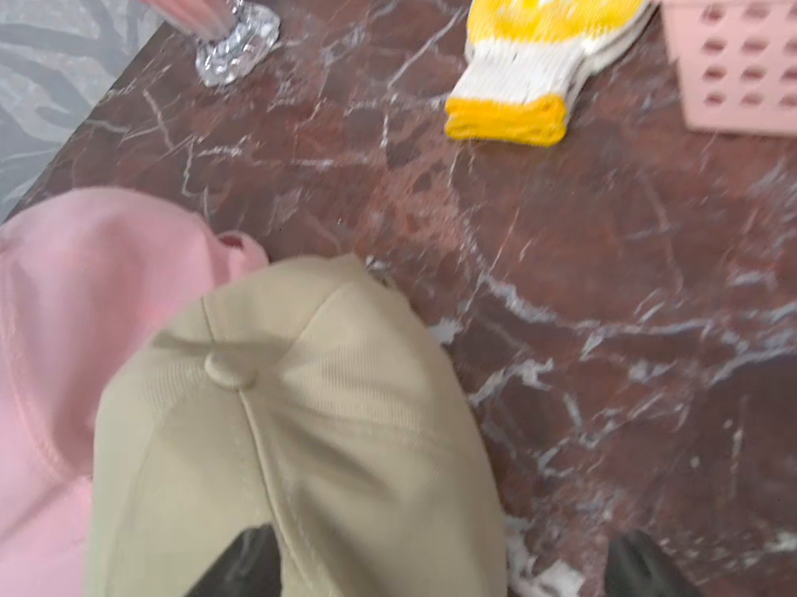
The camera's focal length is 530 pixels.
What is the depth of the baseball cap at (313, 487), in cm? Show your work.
True size ≈ 12.9 cm
Edge pixels: (94, 487), (495, 487)
Size in the image = 495 − 94 = 401 px
Depth = focal length × true size / size in the image = 530 × 12.9 / 401 = 17.0 cm
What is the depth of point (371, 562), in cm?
15.5
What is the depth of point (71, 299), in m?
0.26
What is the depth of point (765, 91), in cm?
23.0
